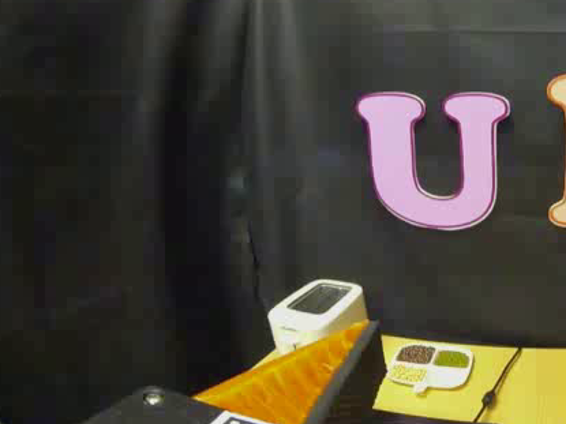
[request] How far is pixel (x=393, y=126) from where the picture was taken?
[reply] Roughly 76.8 centimeters from the viewpoint.
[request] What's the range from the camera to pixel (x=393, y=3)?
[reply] 70.8 centimeters or so.
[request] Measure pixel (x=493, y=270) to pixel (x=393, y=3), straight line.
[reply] Approximately 60.3 centimeters.
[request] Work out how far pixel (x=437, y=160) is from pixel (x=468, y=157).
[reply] Straight line: 5.9 centimeters.
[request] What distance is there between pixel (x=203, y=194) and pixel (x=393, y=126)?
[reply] Just about 43.8 centimeters.
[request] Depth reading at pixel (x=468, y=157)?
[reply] Roughly 69.8 centimeters from the viewpoint.
